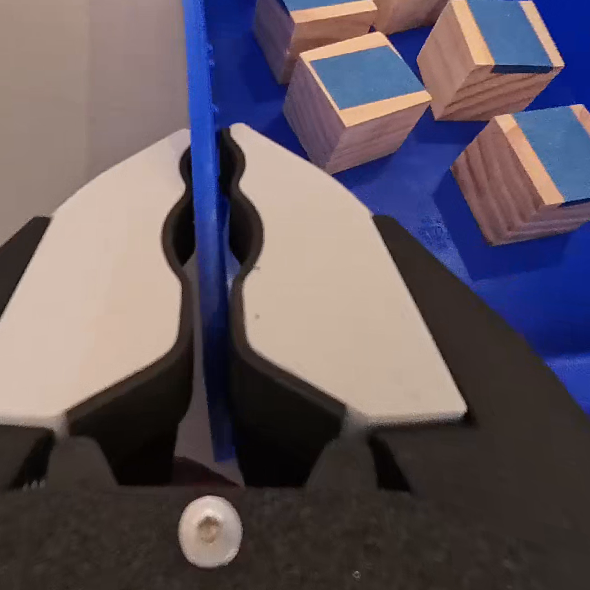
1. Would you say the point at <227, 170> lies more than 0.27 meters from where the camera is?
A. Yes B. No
B
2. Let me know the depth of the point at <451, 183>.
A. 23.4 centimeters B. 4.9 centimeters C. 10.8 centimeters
A
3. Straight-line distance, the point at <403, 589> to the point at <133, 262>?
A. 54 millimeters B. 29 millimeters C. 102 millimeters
A
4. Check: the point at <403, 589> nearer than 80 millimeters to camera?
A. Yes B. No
A
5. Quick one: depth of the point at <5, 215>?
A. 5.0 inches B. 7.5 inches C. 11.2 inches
B
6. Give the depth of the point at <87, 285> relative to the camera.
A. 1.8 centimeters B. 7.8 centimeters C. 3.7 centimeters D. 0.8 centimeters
B
